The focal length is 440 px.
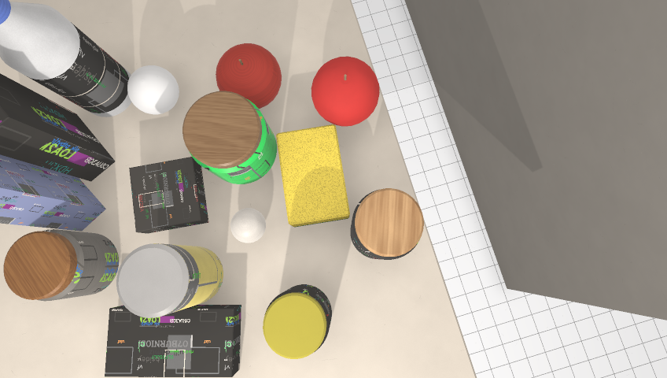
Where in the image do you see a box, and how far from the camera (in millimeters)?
(168, 195), 494 millimeters

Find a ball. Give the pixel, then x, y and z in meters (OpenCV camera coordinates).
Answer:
[248, 225], at (-0.094, 0.040, 0.478)

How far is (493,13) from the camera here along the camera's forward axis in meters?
0.757

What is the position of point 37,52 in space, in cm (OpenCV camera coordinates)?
(-27.1, -12.5, 39.8)

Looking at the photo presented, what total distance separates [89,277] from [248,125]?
0.756 ft

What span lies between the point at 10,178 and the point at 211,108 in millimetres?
187

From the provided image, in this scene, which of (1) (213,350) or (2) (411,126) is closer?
(1) (213,350)

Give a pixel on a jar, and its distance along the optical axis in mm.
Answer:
(60, 264), 421 mm

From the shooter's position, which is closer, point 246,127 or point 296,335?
point 296,335

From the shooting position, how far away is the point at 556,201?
2.408 ft

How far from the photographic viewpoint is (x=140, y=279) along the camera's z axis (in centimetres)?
39.0

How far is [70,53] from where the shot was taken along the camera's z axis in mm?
421

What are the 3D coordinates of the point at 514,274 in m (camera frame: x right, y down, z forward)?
(0.424, 0.199, 1.019)

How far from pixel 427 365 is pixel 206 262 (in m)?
0.268

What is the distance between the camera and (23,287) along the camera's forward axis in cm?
41.9

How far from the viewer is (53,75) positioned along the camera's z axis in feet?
1.396

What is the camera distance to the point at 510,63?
2.455ft

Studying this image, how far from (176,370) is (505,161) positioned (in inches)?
28.08

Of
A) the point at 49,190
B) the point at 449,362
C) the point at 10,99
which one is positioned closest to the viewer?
the point at 10,99

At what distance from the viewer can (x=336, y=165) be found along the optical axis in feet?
1.598

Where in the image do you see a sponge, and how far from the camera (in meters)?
(312, 176), 0.486 meters
